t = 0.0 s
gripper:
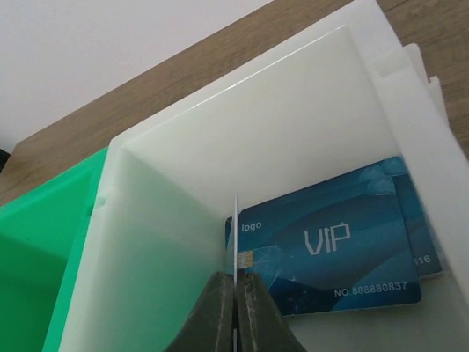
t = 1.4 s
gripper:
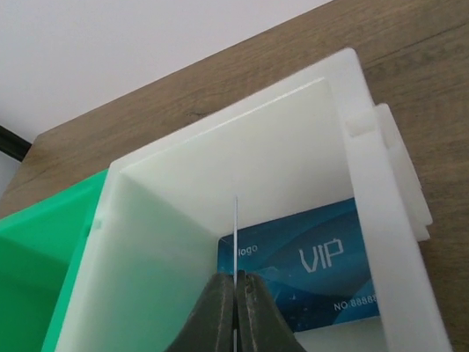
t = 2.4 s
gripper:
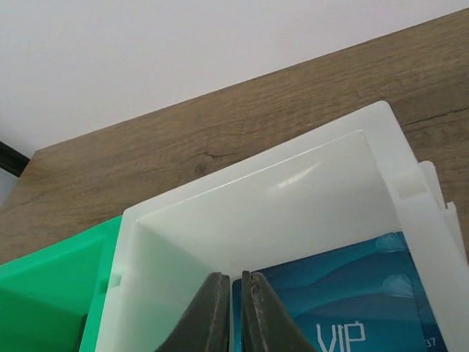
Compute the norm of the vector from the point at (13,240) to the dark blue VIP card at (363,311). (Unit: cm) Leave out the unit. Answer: 41.0
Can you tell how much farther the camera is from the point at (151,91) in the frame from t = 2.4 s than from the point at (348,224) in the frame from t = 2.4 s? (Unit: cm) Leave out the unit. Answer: 20.4
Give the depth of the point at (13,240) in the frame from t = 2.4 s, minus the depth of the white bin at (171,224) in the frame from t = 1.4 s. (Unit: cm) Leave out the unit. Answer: 22.8
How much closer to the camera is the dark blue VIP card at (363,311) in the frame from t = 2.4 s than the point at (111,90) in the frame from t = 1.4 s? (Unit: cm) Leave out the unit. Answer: 28.3
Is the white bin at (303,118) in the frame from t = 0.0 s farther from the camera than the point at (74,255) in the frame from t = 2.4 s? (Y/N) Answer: N
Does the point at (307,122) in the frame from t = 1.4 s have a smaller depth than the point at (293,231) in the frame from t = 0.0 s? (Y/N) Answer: Y
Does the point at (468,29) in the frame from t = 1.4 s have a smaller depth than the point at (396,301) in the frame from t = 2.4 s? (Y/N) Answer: N
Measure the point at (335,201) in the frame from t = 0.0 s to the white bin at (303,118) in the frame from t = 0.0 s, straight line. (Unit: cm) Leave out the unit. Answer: 4.2
